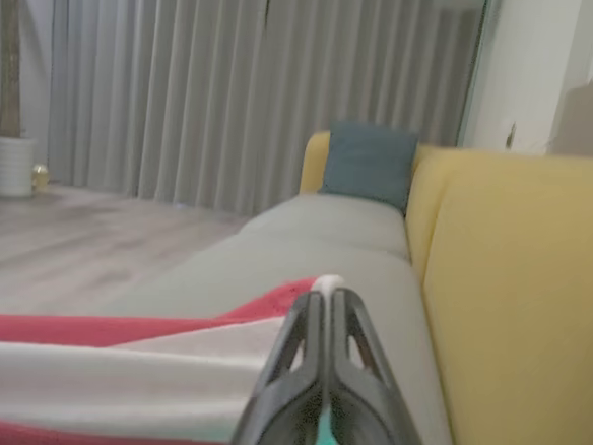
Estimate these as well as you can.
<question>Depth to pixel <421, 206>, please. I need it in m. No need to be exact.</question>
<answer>1.8</answer>
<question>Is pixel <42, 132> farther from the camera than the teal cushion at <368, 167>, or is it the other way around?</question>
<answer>pixel <42, 132></answer>
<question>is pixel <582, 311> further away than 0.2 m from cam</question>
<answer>Yes.</answer>
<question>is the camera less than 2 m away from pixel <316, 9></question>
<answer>No.</answer>
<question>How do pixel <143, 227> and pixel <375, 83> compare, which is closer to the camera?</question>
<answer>pixel <143, 227></answer>
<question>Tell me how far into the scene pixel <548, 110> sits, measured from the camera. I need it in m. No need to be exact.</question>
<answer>1.6</answer>
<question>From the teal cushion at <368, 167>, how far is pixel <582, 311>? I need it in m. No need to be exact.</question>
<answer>2.3</answer>
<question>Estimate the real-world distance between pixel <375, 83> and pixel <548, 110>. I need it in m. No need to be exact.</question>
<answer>2.0</answer>
